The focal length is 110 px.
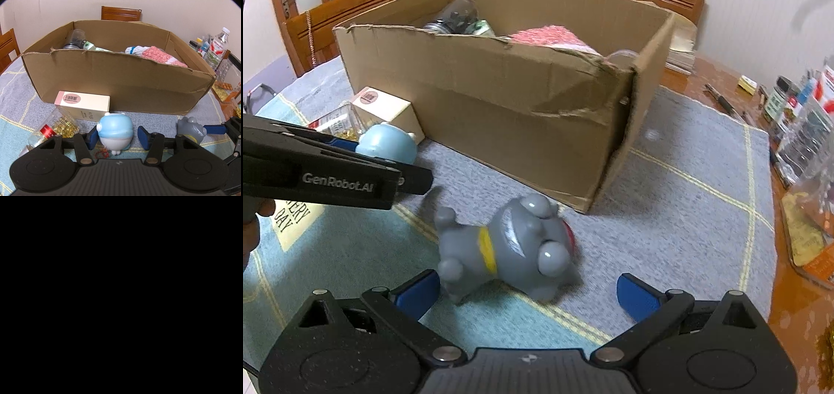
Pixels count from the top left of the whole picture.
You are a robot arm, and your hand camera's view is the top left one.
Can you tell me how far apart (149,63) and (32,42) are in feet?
5.508

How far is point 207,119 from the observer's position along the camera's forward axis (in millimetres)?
194

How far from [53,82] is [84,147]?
109 mm

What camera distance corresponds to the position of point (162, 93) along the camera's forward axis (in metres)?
0.147

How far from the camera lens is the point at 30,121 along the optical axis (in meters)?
0.152

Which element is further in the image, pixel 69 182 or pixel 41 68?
pixel 41 68

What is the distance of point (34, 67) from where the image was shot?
0.382 ft

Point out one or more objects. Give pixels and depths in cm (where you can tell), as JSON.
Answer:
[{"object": "red rubber band", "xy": [102, 153]}, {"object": "cardboard box", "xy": [113, 78], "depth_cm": 12.9}, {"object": "grey animal toy", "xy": [191, 129], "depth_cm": 13.6}]

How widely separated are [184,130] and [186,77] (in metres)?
0.080

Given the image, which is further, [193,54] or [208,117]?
[208,117]

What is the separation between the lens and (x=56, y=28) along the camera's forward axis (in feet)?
0.574

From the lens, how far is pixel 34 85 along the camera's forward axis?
0.479ft

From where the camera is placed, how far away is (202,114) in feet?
0.664

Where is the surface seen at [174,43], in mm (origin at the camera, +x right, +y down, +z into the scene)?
(145, -151, 239)

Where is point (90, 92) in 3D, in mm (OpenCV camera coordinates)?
(-40, -12, 151)

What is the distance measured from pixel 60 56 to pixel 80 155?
0.333ft

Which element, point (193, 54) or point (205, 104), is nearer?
point (193, 54)

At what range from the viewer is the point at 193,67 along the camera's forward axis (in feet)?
0.568
